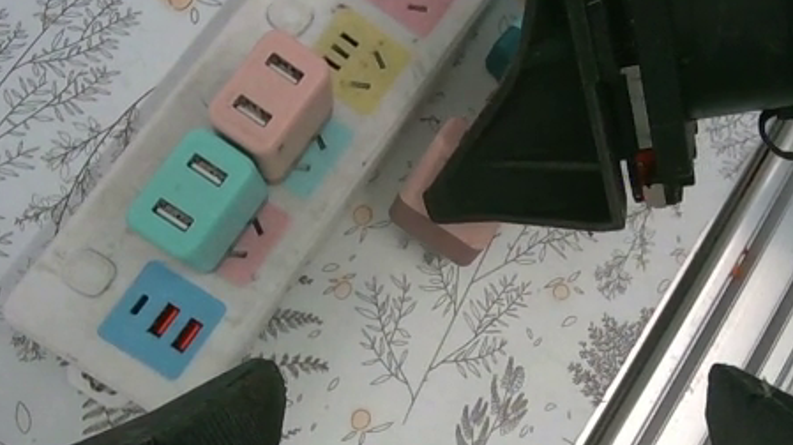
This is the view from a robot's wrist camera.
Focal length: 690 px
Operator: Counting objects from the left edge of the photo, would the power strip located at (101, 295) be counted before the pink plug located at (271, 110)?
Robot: yes
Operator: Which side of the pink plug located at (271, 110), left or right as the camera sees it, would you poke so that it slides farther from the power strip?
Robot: left
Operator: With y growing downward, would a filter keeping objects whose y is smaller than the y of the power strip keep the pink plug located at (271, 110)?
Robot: yes
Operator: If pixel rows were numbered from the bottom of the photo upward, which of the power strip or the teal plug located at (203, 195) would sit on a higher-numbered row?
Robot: the teal plug
